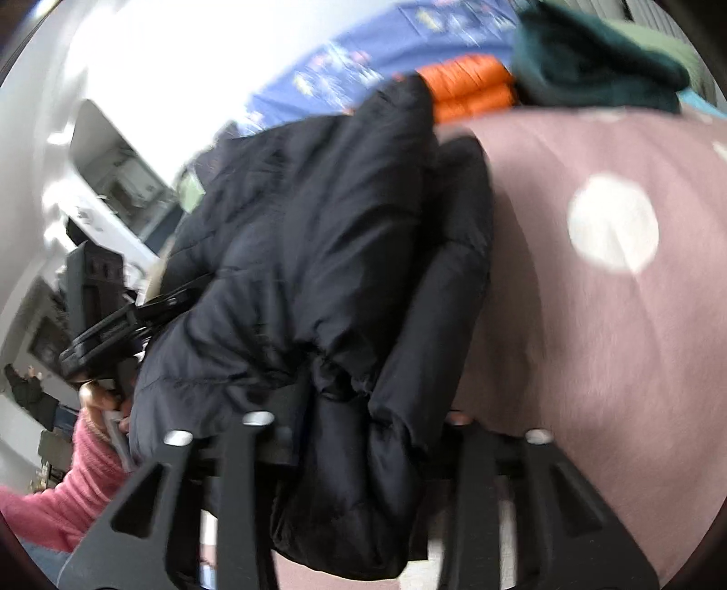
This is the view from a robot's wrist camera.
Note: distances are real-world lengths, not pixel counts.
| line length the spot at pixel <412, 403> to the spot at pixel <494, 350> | 61 mm |
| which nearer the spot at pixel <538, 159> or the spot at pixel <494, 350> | the spot at pixel <494, 350> |
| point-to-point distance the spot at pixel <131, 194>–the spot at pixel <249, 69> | 3176 mm |
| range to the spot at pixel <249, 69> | 980 mm |
